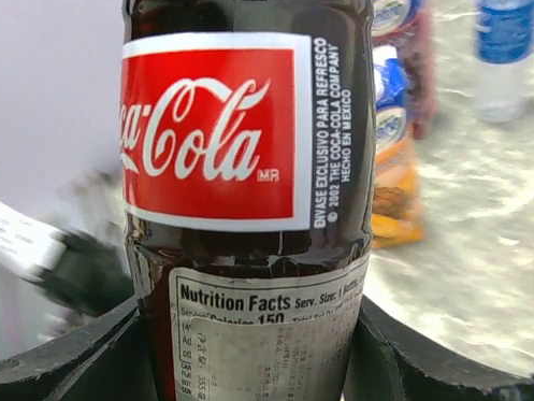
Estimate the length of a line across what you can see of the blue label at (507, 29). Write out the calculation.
True span ≈ 6.0 cm
Edges: (507, 10), (507, 62)
Apparent span = 62 − 10 = 52 px
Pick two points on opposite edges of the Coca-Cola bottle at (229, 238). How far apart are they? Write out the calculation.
True span ≈ 5.3 cm
Edges: (127, 238), (371, 238)
Apparent span = 371 − 127 = 244 px
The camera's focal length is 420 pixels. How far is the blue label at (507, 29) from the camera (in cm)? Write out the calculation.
Depth = focal length × true span / apparent span = 420 × 6.0 / 52 = 48.5 cm
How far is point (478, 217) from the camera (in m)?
0.502
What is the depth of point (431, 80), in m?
0.538
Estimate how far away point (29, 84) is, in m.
0.646
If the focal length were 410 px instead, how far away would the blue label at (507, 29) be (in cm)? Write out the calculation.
Depth = focal length × true span / apparent span = 410 × 6.0 / 52 = 47.3 cm
